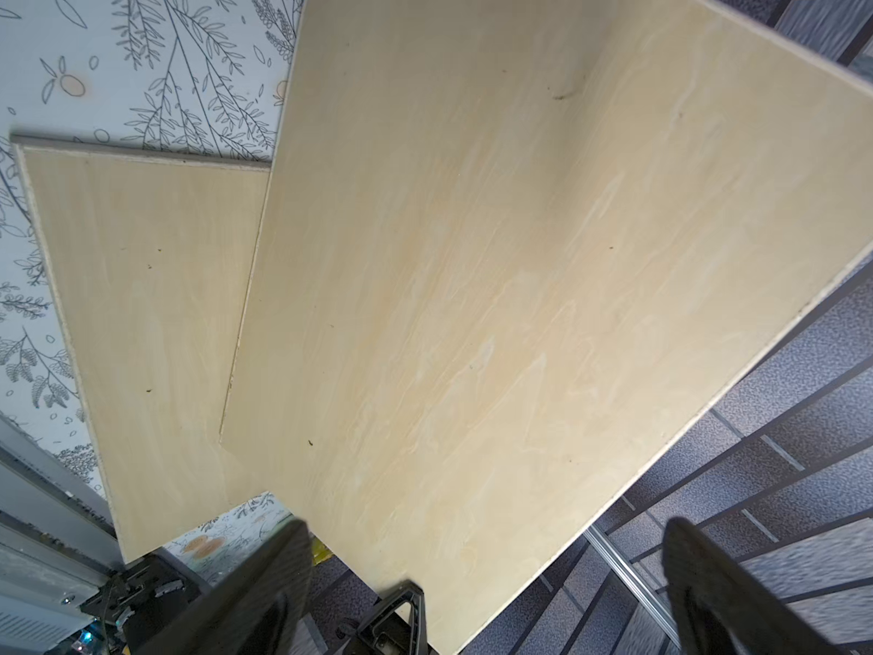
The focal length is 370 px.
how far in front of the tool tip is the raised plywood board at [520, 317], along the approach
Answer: Around 12.0 cm forward.
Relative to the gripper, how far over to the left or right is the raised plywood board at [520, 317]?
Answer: Just about 2.1 cm right.
